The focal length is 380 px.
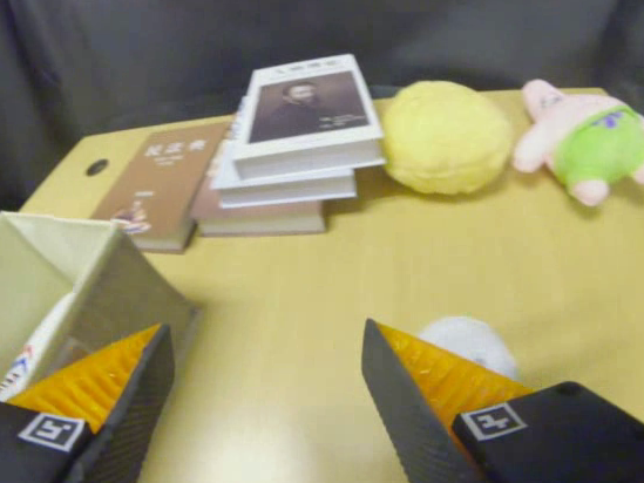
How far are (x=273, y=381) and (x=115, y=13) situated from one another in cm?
87.3

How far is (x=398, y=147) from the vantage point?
426 mm

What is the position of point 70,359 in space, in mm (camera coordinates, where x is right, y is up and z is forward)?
(-159, -98, 206)

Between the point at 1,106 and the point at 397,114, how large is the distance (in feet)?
2.860

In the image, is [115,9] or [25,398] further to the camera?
[115,9]

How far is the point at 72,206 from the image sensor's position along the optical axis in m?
0.580

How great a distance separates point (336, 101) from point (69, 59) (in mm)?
754

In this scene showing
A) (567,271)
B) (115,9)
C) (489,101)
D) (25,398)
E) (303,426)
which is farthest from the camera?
(115,9)

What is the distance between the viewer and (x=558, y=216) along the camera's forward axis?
400mm

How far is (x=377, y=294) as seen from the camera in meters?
0.385

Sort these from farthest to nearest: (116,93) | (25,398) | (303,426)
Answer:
(116,93) > (303,426) > (25,398)

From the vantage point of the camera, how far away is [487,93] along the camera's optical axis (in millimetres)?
618

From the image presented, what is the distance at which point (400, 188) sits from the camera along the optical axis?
18.91 inches

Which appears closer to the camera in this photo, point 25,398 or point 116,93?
point 25,398

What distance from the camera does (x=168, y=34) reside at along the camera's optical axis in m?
0.671

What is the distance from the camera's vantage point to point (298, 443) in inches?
11.46

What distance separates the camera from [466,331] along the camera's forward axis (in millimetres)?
298

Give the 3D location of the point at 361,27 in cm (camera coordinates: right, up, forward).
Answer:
(9.2, 46.6, 63.5)

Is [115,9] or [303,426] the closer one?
[303,426]

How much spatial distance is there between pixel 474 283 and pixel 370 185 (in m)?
0.202

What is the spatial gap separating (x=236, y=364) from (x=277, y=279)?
0.115 m

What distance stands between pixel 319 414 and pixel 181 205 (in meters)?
0.325

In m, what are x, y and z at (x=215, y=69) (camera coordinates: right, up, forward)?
(-0.231, 0.434, 0.749)
